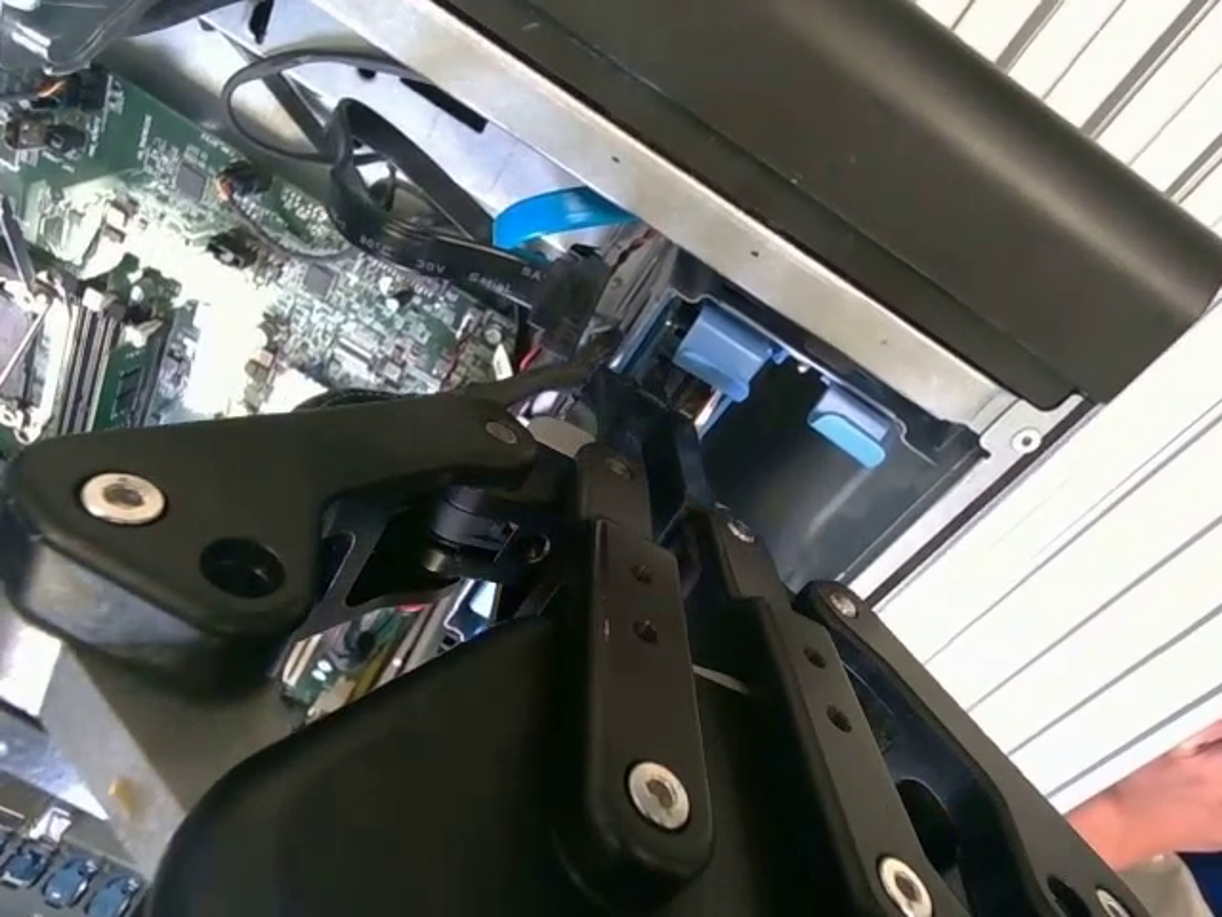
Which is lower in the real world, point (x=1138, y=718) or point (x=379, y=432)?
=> Point (x=1138, y=718).
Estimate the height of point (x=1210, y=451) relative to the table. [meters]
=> 0.000 meters.
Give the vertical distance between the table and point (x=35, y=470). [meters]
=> 0.243 meters.
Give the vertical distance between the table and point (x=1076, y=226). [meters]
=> 0.158 meters.
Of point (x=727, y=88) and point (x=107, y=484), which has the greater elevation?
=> Point (x=107, y=484).
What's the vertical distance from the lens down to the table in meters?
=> 0.292 meters.
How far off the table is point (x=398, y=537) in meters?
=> 0.212 meters.
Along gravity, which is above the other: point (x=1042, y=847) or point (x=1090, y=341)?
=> Point (x=1042, y=847).
